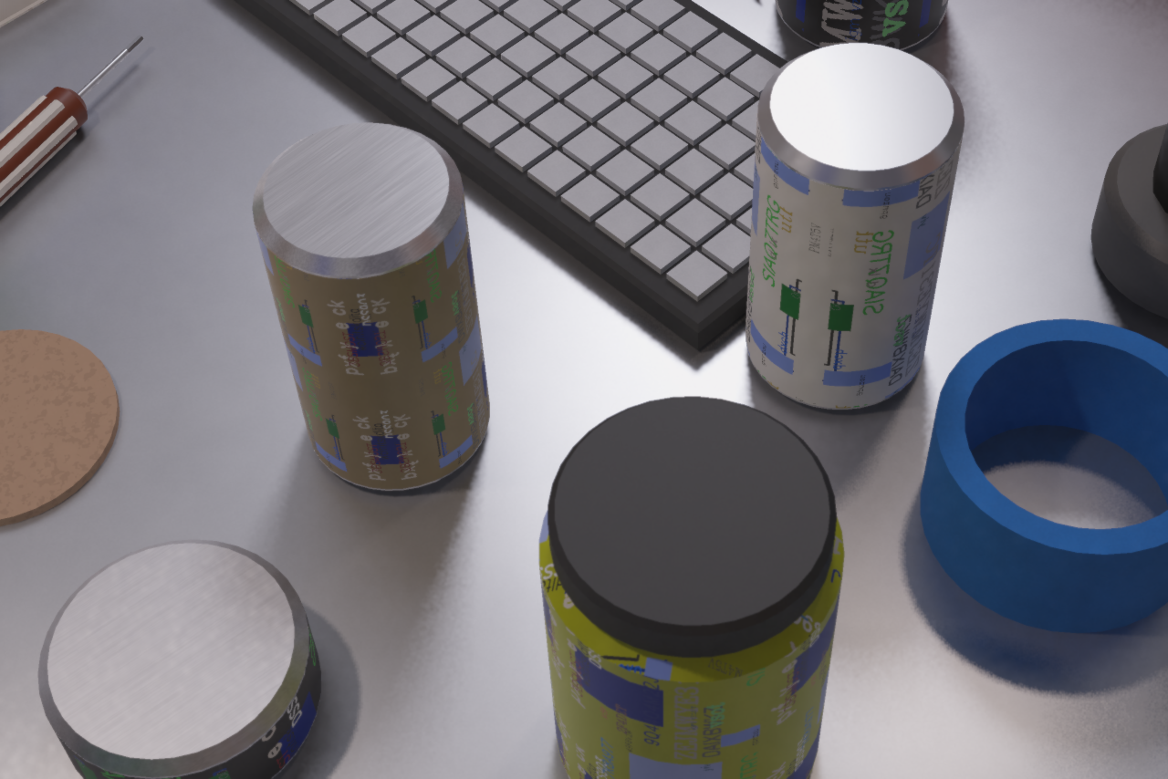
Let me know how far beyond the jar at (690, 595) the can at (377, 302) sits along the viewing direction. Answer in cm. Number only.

10

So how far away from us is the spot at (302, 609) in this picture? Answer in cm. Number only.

59

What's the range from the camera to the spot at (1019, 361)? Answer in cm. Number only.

63

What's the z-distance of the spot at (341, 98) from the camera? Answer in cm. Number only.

78

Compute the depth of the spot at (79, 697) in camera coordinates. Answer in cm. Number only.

57

